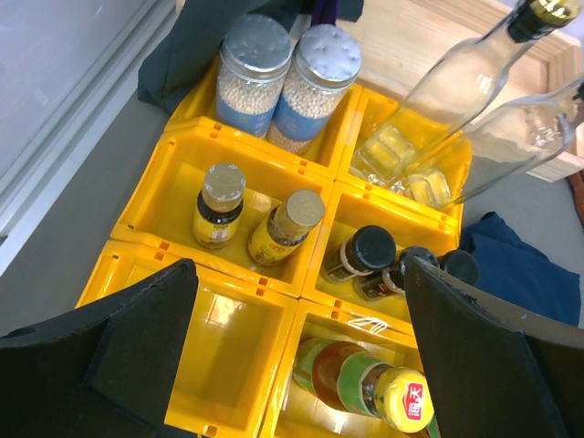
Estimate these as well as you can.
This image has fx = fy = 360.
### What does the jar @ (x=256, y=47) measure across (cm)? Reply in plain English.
Width-wise, the jar @ (x=256, y=47) comes in at 5.2 centimeters.

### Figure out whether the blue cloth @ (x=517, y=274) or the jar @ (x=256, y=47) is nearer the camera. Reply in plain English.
Between the blue cloth @ (x=517, y=274) and the jar @ (x=256, y=47), the nearer to the camera turns out to be the jar.

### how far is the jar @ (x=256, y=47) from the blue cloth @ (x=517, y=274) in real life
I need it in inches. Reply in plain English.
The straight-line distance between the blue cloth @ (x=517, y=274) and the jar @ (x=256, y=47) is 15.7 inches.

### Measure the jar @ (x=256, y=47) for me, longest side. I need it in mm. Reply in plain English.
The longest side of the jar @ (x=256, y=47) is approximately 100 millimeters.

